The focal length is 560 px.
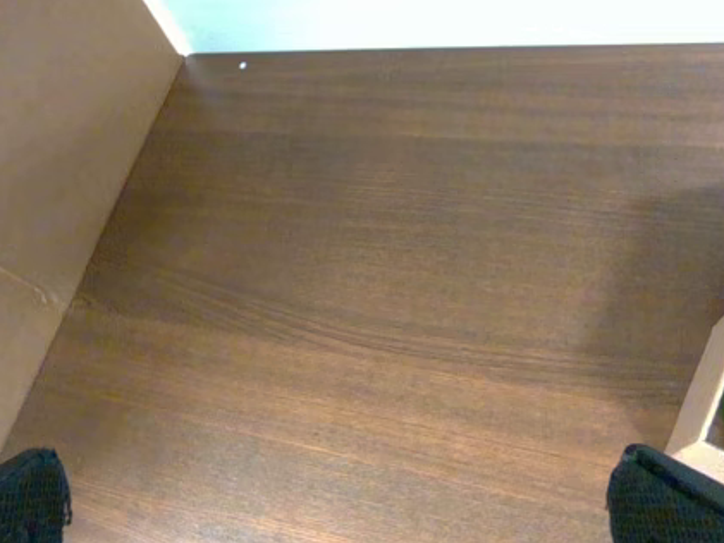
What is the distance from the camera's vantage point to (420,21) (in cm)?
70.6

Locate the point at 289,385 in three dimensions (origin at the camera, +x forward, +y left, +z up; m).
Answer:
(0.564, 0.074, -0.116)

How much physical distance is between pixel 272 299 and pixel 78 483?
27.8cm

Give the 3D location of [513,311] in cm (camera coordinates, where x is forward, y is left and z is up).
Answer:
(54.6, -14.6, -3.9)

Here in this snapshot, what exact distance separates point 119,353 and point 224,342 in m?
0.13

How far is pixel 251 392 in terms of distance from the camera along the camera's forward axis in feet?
1.87

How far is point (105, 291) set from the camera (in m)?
0.68

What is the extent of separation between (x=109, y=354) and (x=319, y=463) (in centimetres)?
28.7

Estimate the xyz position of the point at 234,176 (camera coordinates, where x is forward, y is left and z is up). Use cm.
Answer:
(71.4, 16.3, 12.2)

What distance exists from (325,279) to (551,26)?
1.328ft

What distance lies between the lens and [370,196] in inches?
25.53

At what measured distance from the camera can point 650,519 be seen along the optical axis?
0.08 metres

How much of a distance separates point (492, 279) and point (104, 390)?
441mm

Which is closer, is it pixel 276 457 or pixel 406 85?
pixel 276 457

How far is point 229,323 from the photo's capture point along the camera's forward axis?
2.013 feet

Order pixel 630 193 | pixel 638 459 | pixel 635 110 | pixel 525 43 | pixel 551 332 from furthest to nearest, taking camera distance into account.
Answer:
1. pixel 525 43
2. pixel 635 110
3. pixel 630 193
4. pixel 551 332
5. pixel 638 459

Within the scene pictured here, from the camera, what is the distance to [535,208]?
592mm

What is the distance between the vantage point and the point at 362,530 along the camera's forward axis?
487 millimetres

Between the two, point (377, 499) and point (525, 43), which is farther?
point (525, 43)

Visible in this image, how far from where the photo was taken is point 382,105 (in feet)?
2.32

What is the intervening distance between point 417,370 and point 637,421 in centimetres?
19.5

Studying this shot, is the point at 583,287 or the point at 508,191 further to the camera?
the point at 508,191

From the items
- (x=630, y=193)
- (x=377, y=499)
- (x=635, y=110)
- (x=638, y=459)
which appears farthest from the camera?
(x=635, y=110)
